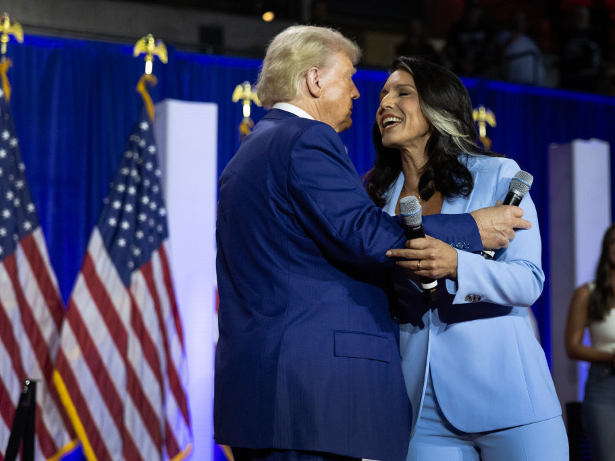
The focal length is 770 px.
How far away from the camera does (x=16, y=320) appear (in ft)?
15.7

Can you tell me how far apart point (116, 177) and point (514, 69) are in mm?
5111

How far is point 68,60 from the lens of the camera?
6.17 m

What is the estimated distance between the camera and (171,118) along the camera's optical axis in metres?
5.25

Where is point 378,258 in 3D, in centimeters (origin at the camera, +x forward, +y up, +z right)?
(167, -6, 15)

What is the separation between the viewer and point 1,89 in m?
4.89

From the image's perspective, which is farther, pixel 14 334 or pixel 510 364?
pixel 14 334

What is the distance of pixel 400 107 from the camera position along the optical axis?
2.13m

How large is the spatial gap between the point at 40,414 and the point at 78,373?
1.61 ft

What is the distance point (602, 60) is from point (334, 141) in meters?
9.00

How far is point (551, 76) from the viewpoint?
9.96 metres

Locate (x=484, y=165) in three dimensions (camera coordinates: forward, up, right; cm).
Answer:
(200, 17, 46)

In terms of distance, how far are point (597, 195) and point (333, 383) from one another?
6122 millimetres

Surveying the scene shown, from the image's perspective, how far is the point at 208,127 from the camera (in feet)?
17.5

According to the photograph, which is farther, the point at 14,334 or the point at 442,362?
the point at 14,334

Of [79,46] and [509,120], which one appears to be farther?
[509,120]

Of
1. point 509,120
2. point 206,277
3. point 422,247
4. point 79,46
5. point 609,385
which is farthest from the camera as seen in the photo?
point 509,120

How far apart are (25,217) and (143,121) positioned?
3.20 ft

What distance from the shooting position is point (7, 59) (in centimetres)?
505

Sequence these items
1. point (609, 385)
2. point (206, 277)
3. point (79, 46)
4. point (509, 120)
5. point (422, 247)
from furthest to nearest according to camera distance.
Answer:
point (509, 120) → point (79, 46) → point (206, 277) → point (609, 385) → point (422, 247)

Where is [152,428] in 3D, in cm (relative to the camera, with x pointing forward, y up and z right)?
(482, -124, -97)

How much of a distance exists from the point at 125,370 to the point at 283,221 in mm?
3417

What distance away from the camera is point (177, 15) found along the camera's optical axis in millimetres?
8979
